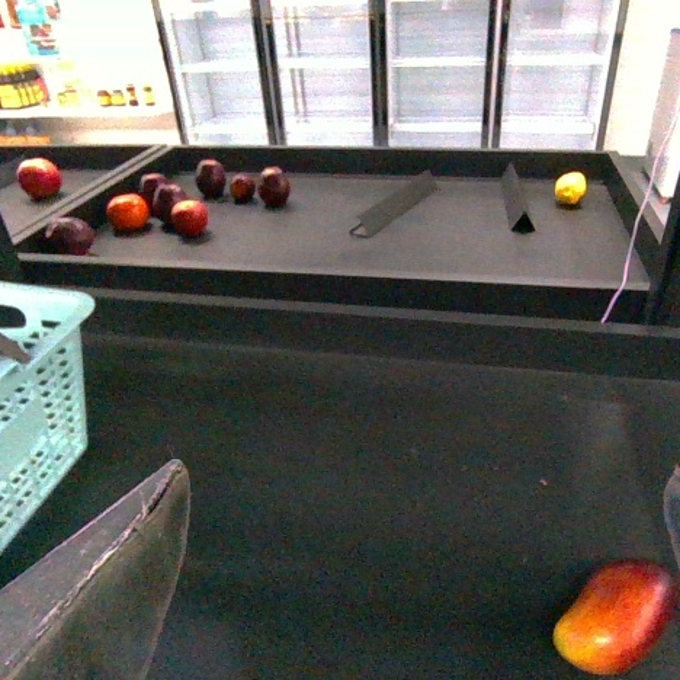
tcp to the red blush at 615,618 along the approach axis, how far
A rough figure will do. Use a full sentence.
Along the tool axis, the red blush at 615,618 sits beyond the tool tip by 0.21 metres.
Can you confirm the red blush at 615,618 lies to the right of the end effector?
yes
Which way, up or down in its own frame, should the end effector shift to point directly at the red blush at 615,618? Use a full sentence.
To aim directly at the red blush at 615,618, the end effector must shift, in its own frame, down.
